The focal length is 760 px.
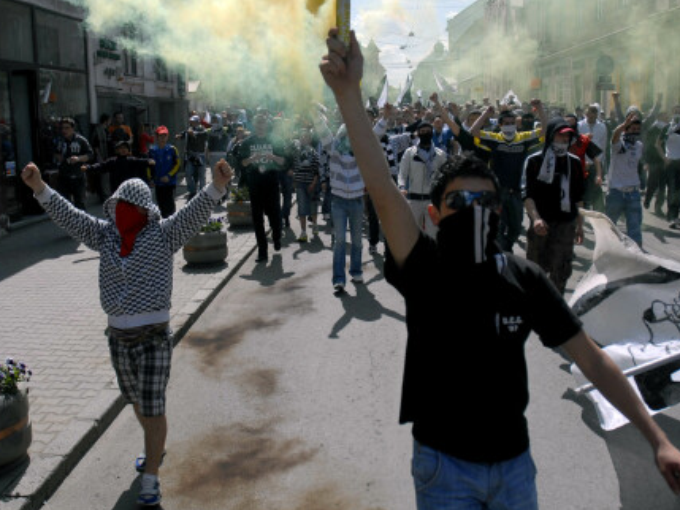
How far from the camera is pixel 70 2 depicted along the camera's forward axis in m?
16.3

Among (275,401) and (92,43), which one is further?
(92,43)

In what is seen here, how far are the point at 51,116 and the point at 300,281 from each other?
8.73 meters

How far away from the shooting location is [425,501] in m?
2.37

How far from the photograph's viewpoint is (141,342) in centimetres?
410

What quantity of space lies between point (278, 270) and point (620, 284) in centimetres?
610

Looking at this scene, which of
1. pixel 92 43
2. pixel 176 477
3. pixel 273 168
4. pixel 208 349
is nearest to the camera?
pixel 176 477

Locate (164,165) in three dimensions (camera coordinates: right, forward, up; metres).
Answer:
(-2.80, 12.06, 1.42)

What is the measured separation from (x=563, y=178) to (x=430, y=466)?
4899mm

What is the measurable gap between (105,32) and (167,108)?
11379mm

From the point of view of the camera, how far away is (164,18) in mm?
11882

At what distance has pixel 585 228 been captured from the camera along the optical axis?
535 inches

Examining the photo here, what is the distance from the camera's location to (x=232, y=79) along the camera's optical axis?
20768 millimetres

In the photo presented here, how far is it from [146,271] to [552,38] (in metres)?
41.0

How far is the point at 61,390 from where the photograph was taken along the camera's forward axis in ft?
18.7

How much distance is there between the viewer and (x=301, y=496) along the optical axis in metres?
4.21

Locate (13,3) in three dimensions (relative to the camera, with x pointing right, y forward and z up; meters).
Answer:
(-6.06, 14.07, 4.66)

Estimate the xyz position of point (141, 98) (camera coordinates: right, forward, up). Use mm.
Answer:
(-6508, 24927, 5128)

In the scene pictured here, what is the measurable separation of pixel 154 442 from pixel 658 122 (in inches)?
514

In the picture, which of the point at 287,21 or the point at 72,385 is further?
the point at 287,21

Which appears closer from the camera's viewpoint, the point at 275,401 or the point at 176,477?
the point at 176,477

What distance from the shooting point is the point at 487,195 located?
2.44 metres

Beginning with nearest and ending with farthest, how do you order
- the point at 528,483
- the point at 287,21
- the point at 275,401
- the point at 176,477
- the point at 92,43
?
the point at 528,483 → the point at 176,477 → the point at 275,401 → the point at 287,21 → the point at 92,43
